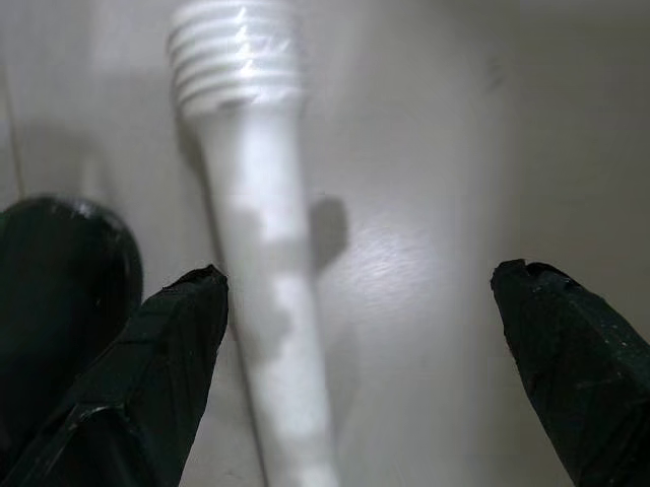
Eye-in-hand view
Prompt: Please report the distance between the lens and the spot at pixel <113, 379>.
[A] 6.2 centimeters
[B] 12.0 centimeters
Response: A

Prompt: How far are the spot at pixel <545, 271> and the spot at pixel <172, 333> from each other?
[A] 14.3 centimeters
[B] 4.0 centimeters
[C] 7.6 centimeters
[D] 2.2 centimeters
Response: C

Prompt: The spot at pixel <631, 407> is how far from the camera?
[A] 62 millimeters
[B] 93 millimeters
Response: A

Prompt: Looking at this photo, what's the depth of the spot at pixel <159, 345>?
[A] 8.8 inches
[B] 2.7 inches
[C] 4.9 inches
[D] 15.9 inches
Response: B

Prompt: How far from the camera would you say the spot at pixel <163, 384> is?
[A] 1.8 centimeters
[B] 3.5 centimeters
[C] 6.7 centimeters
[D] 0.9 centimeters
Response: C

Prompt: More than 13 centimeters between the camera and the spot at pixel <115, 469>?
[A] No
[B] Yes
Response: A

